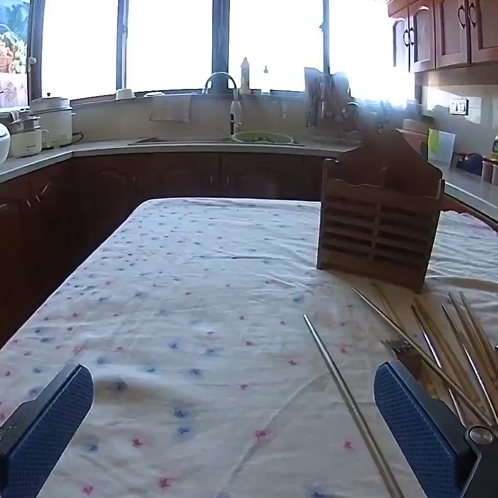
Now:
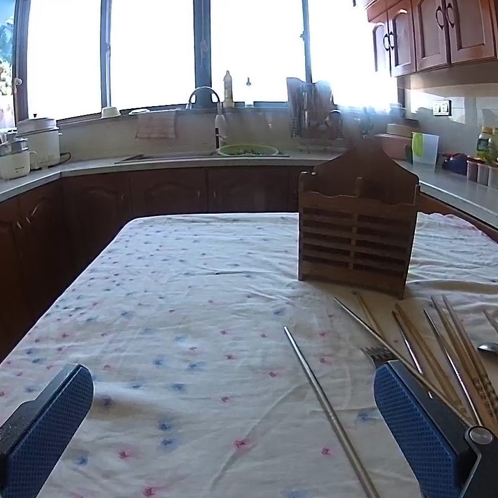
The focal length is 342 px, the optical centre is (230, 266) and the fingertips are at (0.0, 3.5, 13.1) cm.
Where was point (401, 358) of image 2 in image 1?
[421, 353]
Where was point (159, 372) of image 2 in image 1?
[175, 356]
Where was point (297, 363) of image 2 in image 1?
[317, 352]
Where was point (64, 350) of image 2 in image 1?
[75, 329]
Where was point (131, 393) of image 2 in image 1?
[145, 377]
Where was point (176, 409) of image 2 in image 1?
[192, 396]
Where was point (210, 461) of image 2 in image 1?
[228, 452]
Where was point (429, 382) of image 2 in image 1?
[449, 377]
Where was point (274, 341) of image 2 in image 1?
[293, 329]
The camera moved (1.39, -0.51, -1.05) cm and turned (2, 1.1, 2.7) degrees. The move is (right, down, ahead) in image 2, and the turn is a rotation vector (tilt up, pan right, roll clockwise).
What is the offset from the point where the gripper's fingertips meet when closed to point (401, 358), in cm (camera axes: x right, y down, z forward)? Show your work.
In image 1: (421, 353)
Lens distortion: too large to triangulate
Depth by eye ≈ 26.3 cm
Right of the camera ≈ 14.8 cm
Down from the camera ≈ 8.1 cm
From the fingertips = (right, down, depth) − fingertips = (14.8, 8.1, 26.3) − (0.0, 3.5, 13.1) = (14.8, 4.6, 13.2) cm
If I closed now, would that point be between the fingertips? no
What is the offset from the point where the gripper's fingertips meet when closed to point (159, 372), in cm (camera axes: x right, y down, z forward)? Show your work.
In image 1: (175, 356)
Lens distortion: too large to triangulate
Depth by eye ≈ 27.6 cm
Right of the camera ≈ -6.1 cm
Down from the camera ≈ 9.0 cm
From the fingertips = (right, down, depth) − fingertips = (-6.1, 9.0, 27.6) − (0.0, 3.5, 13.1) = (-6.1, 5.5, 14.5) cm
If I closed now, would that point be between the fingertips? no
